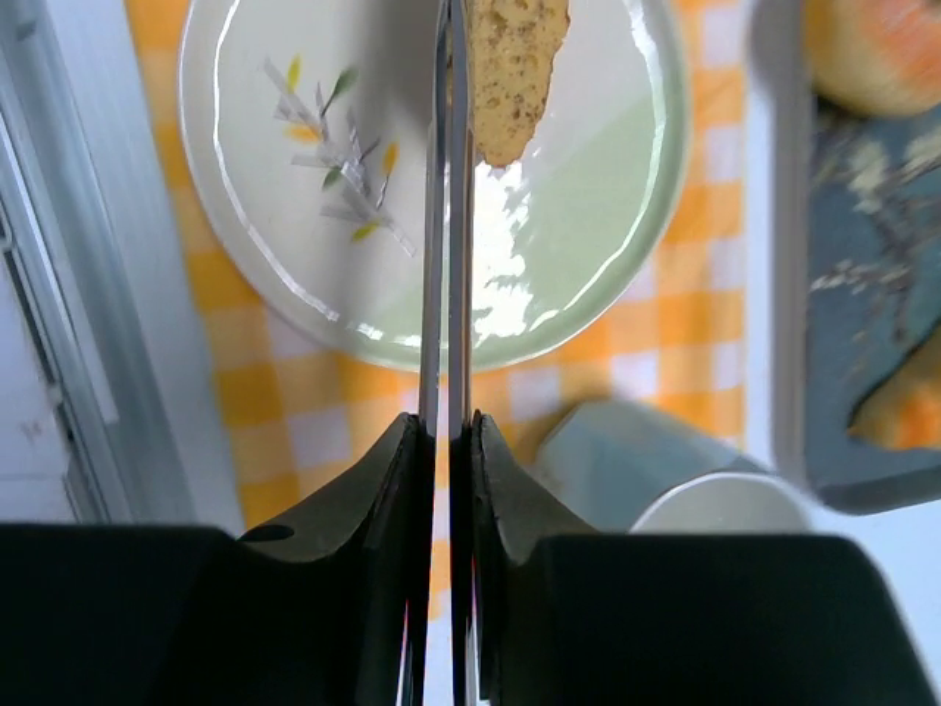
To center on the plate seen at (325, 236), the arm must translate left.
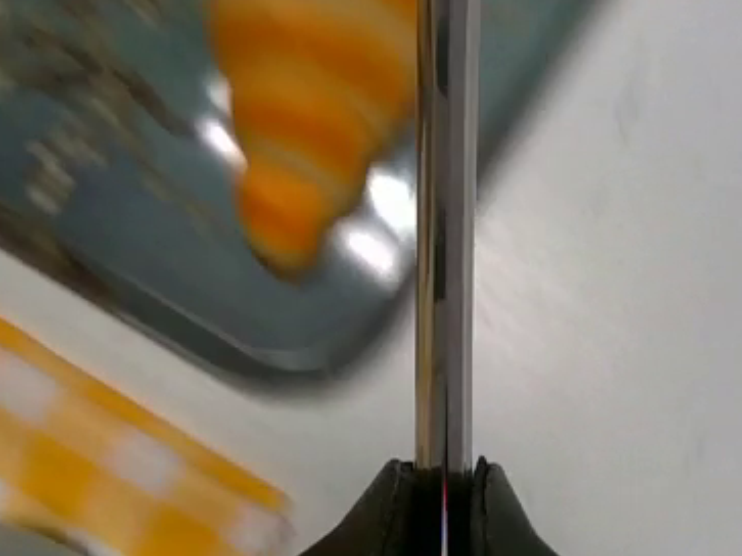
To center on the tray seen at (33, 84), the arm must translate left.
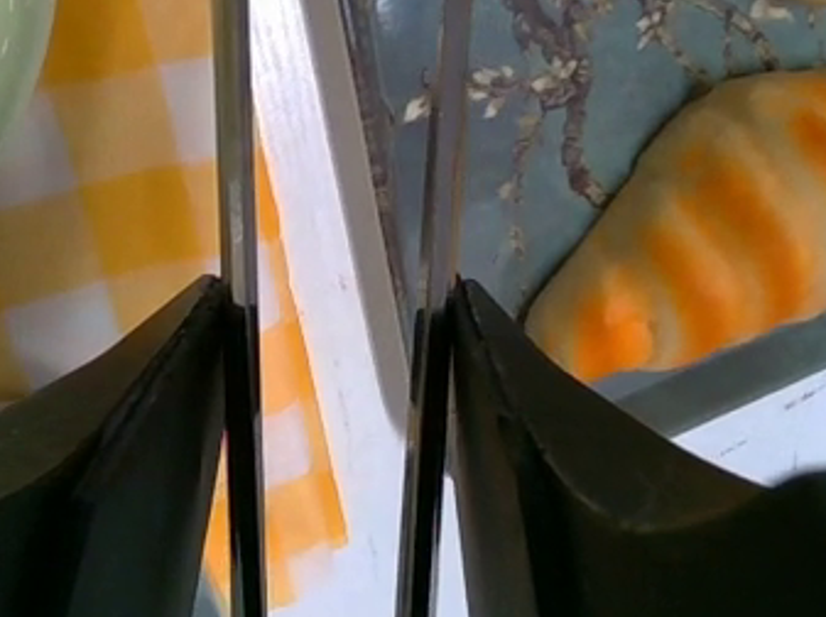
To center on the tray seen at (609, 15), the arm must translate right.
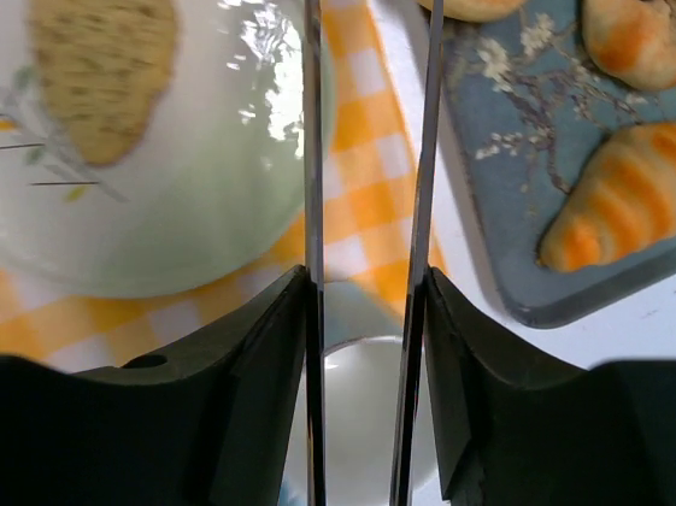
To center on the plate seen at (157, 223), the arm must translate left.
